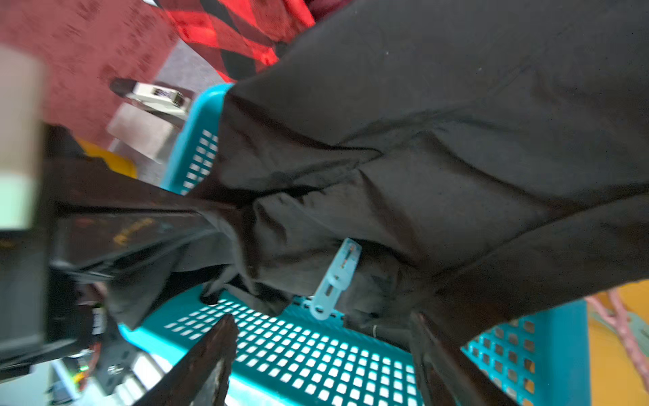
In this image, is pixel (519, 233) over 4 in away from the camera?
=> yes
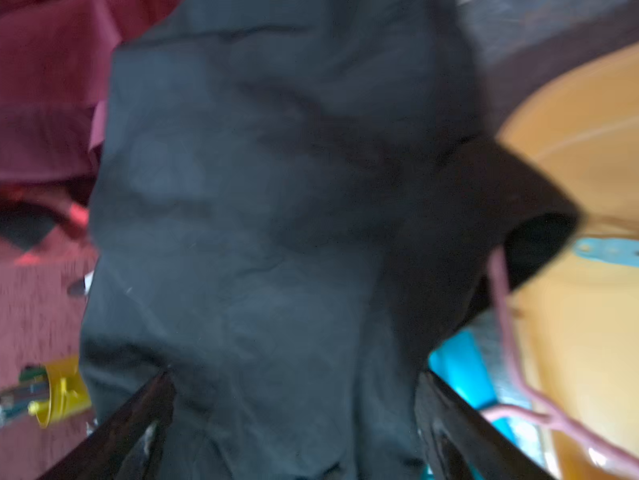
In this image, is pixel (274, 74) over 7.2 in away from the camera?
=> no
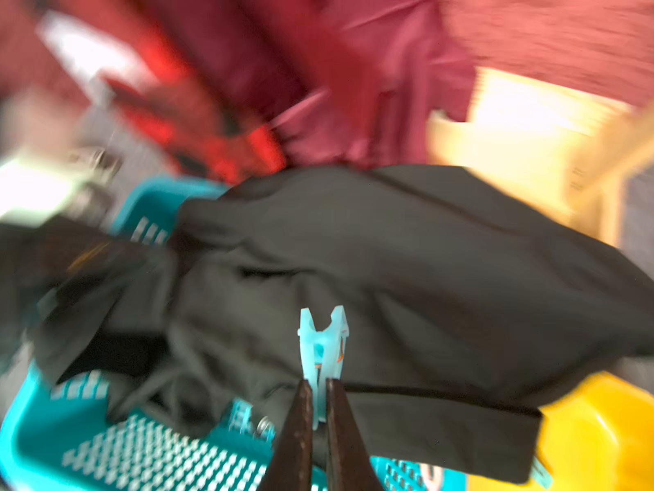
In this image, is pixel (440, 465) over 3 in away from the camera?
=> yes
